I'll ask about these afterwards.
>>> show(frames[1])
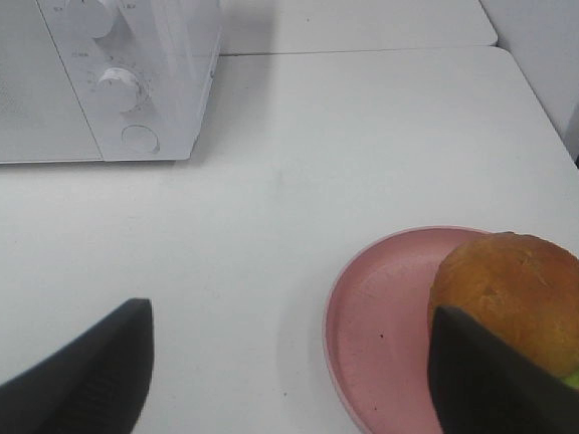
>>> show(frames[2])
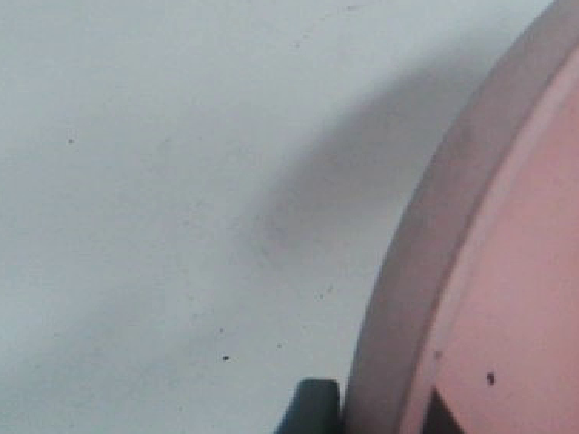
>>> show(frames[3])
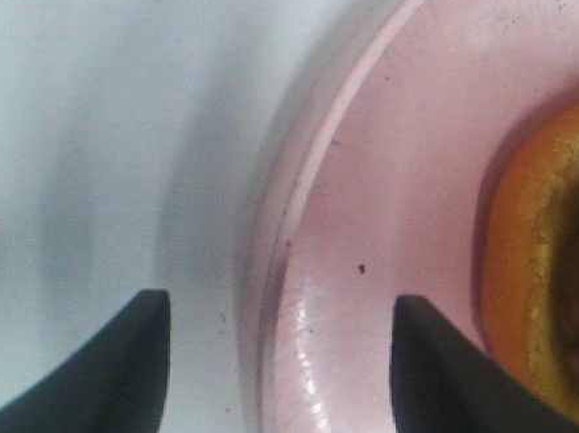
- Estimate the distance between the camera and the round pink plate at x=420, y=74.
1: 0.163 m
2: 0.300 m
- 1
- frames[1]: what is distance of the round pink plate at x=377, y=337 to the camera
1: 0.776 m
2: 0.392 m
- 2
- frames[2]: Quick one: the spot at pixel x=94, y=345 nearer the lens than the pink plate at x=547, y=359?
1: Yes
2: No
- 2
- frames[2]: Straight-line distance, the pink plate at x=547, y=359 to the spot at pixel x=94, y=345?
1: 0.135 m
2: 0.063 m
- 1
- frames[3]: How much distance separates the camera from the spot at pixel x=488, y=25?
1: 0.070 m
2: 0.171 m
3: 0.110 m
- 2
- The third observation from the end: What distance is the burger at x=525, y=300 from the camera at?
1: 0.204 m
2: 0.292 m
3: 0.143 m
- 2
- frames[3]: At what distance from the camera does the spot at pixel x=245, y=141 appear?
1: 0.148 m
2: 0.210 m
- 1
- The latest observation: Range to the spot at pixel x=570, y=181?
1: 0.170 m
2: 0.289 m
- 1
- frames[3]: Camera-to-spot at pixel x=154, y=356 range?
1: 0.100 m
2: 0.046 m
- 1
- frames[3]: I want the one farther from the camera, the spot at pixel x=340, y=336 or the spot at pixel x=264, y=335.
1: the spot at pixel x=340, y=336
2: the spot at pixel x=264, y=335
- 1
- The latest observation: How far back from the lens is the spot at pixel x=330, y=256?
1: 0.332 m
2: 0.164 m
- 2
